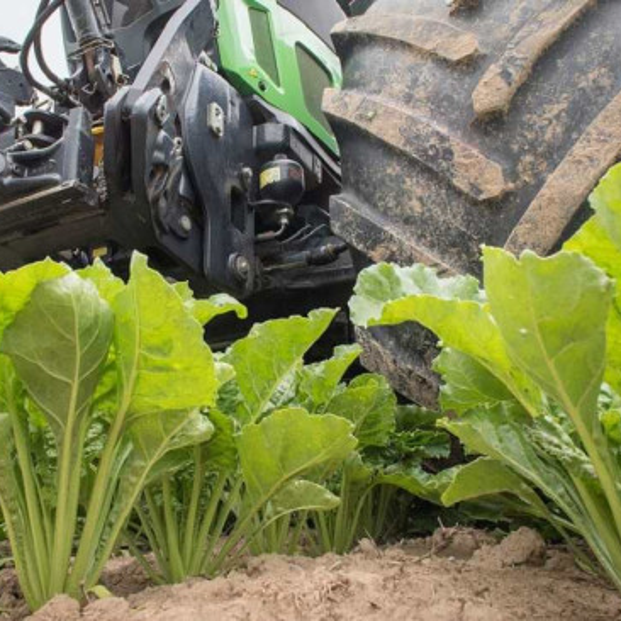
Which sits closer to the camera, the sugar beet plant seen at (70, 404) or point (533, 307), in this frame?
Point (533, 307)
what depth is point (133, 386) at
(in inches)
39 in
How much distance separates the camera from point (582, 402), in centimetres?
88 cm
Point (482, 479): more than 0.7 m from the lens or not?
Yes
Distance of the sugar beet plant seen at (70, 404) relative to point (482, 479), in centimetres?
43 cm
